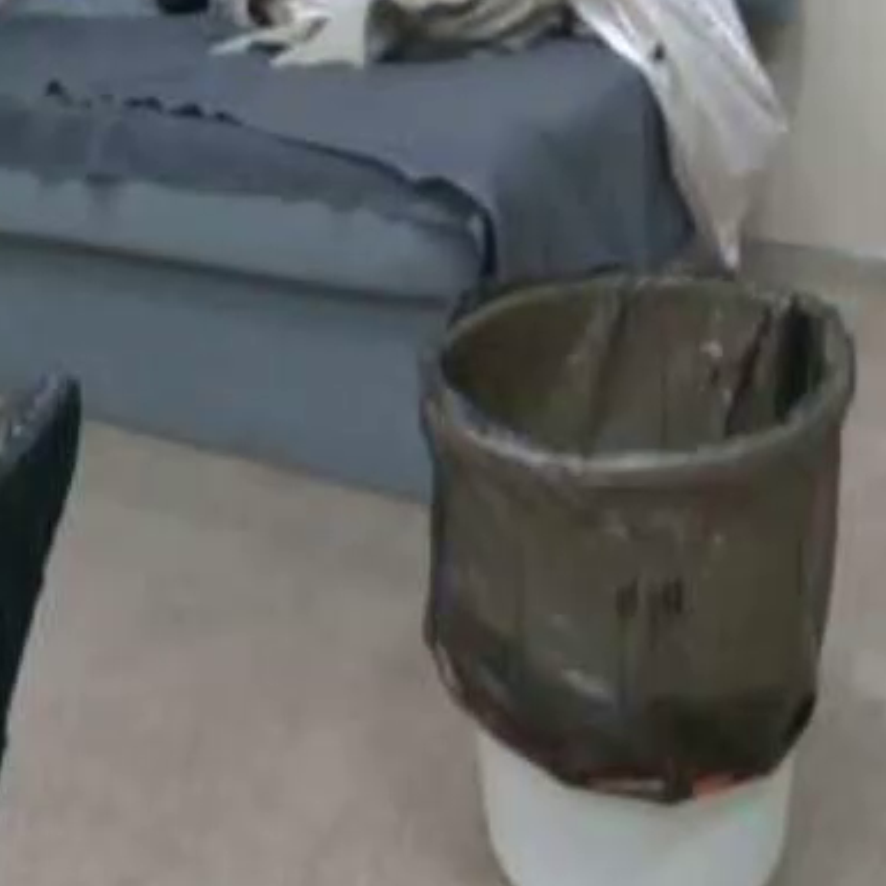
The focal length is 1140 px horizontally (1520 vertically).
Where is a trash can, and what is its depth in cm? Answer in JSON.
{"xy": [650, 686], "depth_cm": 58.2}
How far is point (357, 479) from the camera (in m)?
1.146
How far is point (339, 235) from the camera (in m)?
1.047
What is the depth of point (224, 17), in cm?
165.9
